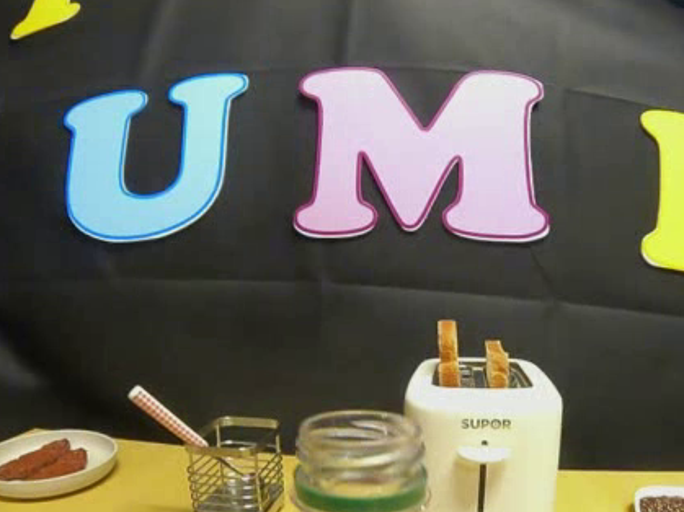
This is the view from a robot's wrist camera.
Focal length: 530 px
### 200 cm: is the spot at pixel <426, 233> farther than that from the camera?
No

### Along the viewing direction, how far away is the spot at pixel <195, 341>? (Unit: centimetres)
~75.2 cm

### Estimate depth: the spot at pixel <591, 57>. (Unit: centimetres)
~72.5 cm

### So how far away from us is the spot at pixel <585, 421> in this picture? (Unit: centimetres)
~65.6 cm

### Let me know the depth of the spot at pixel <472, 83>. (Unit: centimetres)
~73.8 cm

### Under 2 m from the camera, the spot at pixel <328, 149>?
Yes

